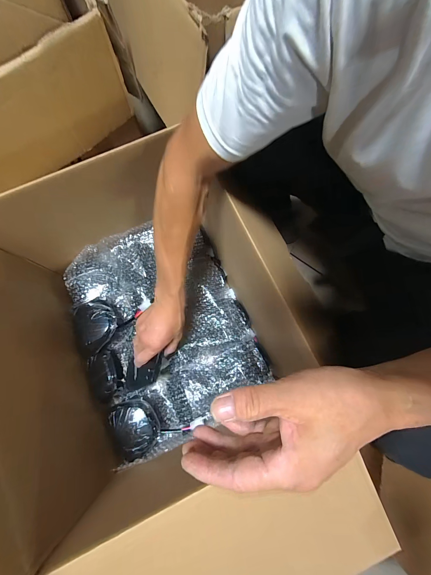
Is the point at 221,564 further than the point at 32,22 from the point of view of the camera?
No

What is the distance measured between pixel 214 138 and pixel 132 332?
507mm

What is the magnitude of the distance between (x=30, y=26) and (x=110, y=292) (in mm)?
537

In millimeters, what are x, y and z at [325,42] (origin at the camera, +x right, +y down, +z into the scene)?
(76, -169, 178)

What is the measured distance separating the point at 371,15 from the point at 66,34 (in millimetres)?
524

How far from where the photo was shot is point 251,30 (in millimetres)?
204

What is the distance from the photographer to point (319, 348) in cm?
38.8

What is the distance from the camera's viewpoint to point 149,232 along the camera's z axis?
702mm

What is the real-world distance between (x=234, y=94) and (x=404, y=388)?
0.289 metres

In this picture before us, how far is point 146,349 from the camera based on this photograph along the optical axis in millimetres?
484

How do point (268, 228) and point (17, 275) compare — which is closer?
point (268, 228)

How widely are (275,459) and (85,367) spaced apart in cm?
57.8

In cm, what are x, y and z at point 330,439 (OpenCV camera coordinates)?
(7.3, 9.7, 16.4)

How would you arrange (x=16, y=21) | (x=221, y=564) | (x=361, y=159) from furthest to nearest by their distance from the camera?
(x=16, y=21) → (x=221, y=564) → (x=361, y=159)

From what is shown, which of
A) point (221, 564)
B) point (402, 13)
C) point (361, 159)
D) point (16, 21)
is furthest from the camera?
point (16, 21)

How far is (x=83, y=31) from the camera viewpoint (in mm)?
454

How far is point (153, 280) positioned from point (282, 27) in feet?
1.825

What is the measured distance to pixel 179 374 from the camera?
62.7 centimetres

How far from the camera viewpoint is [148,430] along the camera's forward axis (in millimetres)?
552

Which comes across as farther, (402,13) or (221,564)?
(221,564)

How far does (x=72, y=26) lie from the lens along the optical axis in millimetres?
443

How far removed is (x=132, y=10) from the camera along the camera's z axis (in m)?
0.503

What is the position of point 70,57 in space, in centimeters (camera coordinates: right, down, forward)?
(-26.3, -41.8, 46.9)
